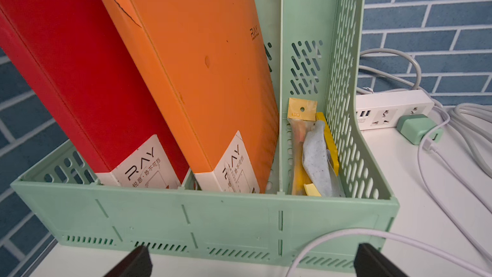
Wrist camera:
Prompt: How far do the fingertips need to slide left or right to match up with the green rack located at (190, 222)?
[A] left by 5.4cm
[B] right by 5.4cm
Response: A

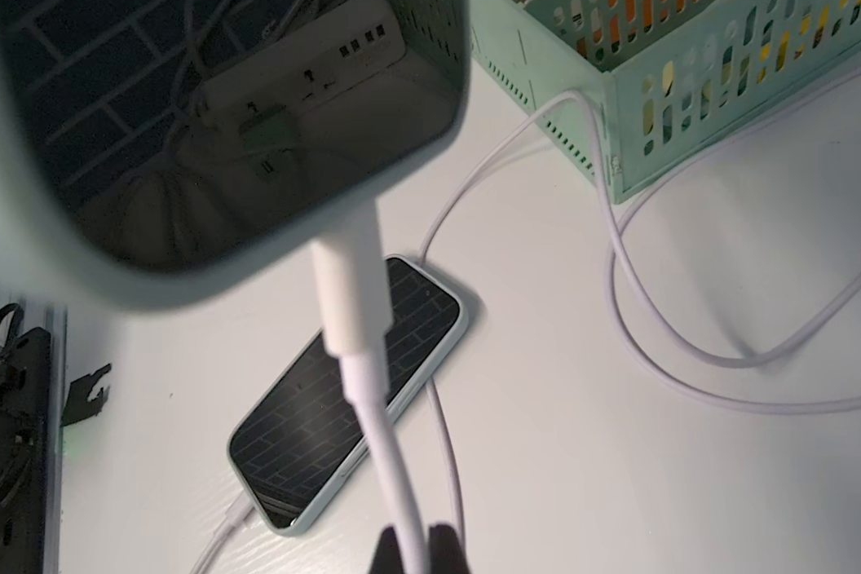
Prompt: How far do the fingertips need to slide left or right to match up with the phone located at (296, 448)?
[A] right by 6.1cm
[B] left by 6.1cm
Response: B

